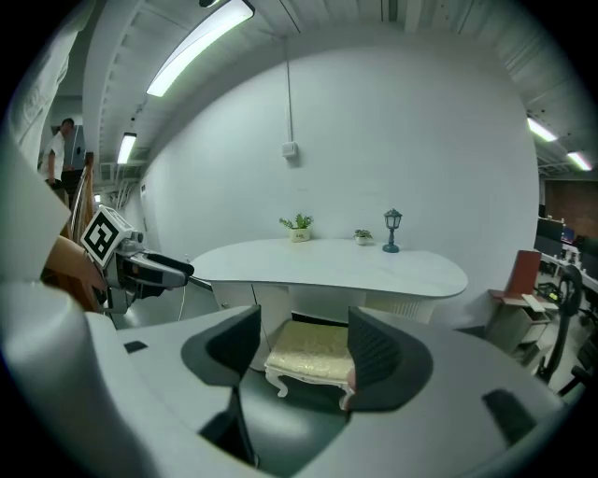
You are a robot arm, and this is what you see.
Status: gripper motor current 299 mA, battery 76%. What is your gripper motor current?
My gripper motor current is 299 mA.
Kindly provide the distance between the point at (232, 178) and the smaller plant at (363, 235). Measure in centimeters. Answer in a sentence.
The distance separating the point at (232, 178) and the smaller plant at (363, 235) is roughly 113.2 cm.
what depth is the little lamp-post figurine at (391, 247) at
Measure in centimeters. Answer in a sentence.
Judging by eye, the little lamp-post figurine at (391, 247) is 58.6 cm from the camera.
Tell me the distance from the viewpoint to the point at (206, 221). Measure in centimeters. Answer in a sentence.
The point at (206, 221) has a depth from the camera of 137.7 cm.
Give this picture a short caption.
Robot gripper facing a white curved table
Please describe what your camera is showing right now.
A wide fisheye view past my open gripper jaws shows a white table with plants and a lamp-post ornament against a plain wall, with a padded stool below and office desks off to the right.
Which one's further back, the potted plant at (300, 226) or the smaller plant at (363, 235)? Answer in a sentence.
Given the potted plant at (300, 226) and the smaller plant at (363, 235), the farther one from the lens is the potted plant.
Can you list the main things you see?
I see a white curved table, two potted plants, a small lamp-post ornament, a cushioned stool, another gripper with a square marker, and part of an office with desks.
